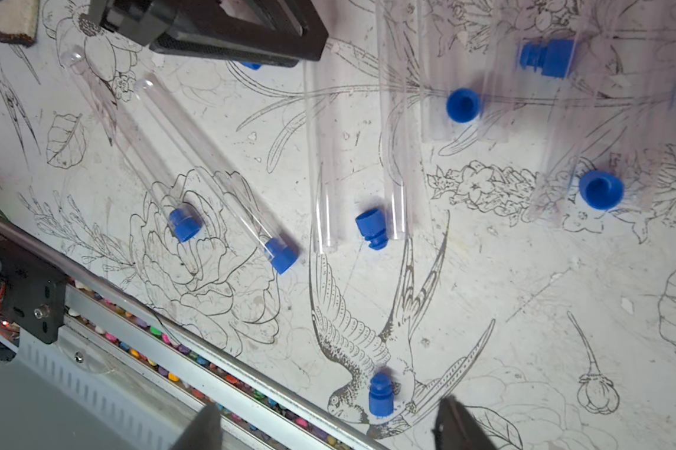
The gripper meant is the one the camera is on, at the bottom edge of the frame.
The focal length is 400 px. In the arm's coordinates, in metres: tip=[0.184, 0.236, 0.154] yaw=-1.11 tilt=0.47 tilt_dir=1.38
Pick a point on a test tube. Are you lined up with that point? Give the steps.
Test tube: at (192, 141)
Spot straight below the gripper: (430, 250)
Gap right in the picture ≈ -0.164 m
Gap up in the picture ≈ 0.055 m
Picture right, in the arm's axes = (cos(yaw), sin(yaw)) = (cos(-1.11), sin(-1.11)) = (0.445, -0.896)
Picture up, in the arm's axes = (-sin(yaw), cos(yaw)) = (0.896, 0.445)
Move = gap right · picture right + gap up · picture up = -0.164 · (0.445, -0.896) + 0.055 · (0.896, 0.445) = (-0.024, 0.171) m
Target = tip + move = (0.184, 0.236) + (-0.024, 0.171) = (0.160, 0.407) m
Distance to move = √((-0.024)² + 0.171²) = 0.173 m
Lined up (within 0.02 m)? 0.173 ≥ 0.02, so no
